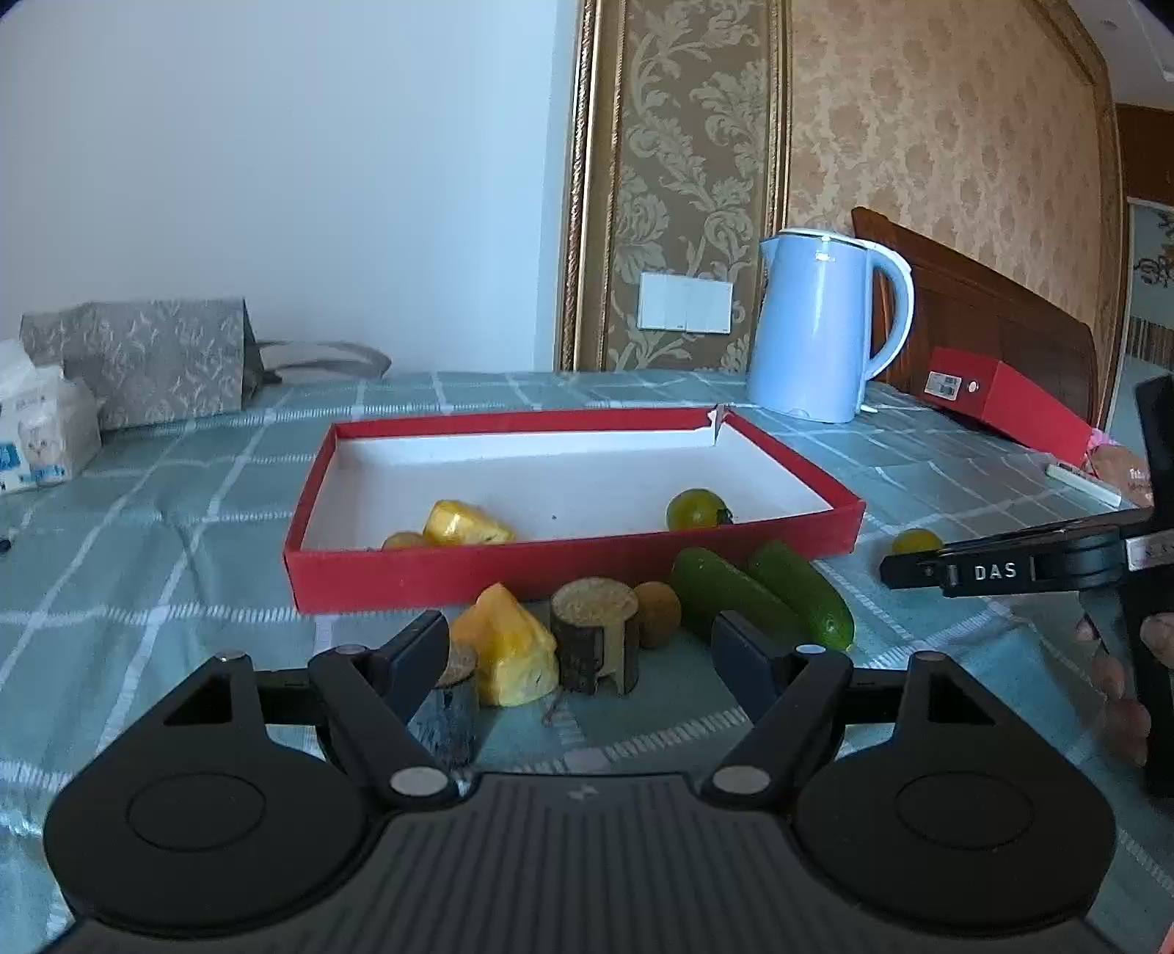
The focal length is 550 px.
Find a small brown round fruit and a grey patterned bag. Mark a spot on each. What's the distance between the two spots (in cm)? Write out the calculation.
Small brown round fruit: pixel (658, 624), depth ≈ 21.9 cm
Grey patterned bag: pixel (147, 360), depth ≈ 41.1 cm
Difference in the image plane ≈ 50.0 cm
Depth difference = 41.1 − 21.9 = 19.2 cm
Distance = √(difference in the image plane² + depth difference²) = √(50.0² + 19.2²) = 53.6 cm
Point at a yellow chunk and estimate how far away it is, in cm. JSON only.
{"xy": [509, 646], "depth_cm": 18.4}
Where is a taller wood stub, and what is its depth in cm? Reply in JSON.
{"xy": [596, 635], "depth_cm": 18.7}
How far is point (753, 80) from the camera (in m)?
0.72
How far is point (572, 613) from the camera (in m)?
0.19
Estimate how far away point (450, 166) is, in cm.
71.5
